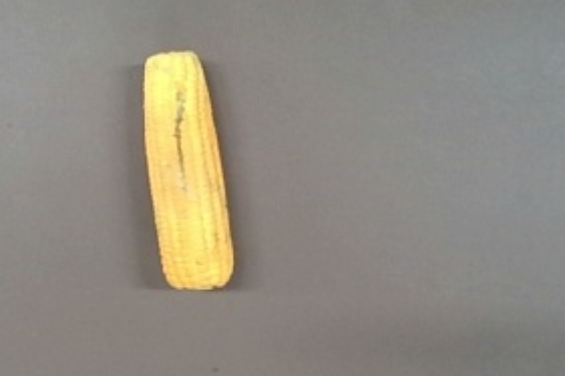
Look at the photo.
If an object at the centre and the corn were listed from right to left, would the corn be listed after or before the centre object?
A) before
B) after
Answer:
B
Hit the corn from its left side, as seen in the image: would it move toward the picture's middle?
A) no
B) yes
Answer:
B
